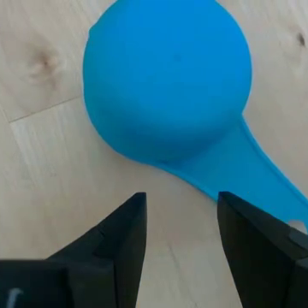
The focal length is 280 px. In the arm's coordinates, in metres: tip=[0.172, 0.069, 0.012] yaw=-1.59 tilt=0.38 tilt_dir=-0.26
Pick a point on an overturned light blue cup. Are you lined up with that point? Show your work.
Overturned light blue cup: pixel (170, 78)
Spot straight below the gripper: (173, 195)
Gap right in the image ≈ -0.008 m
Gap up in the image ≈ 0.044 m
Image right, in the arm's axes = (cos(yaw), sin(yaw)) = (cos(-1.59), sin(-1.59)) = (-0.019, -1.000)
Image up, in the arm's axes = (-sin(yaw), cos(yaw)) = (1.000, -0.019)
Move = gap right × image right + gap up × image up = -0.008 × (-0.019, -1.000) + 0.044 × (1.000, -0.019) = (0.044, 0.007) m
Goal = tip + move = (0.172, 0.069) + (0.044, 0.007) = (0.216, 0.076) m
Length of the move = √(0.044² + 0.007²) = 0.045 m
Lined up (within 0.02 m)? 0.045 ≥ 0.02, so no
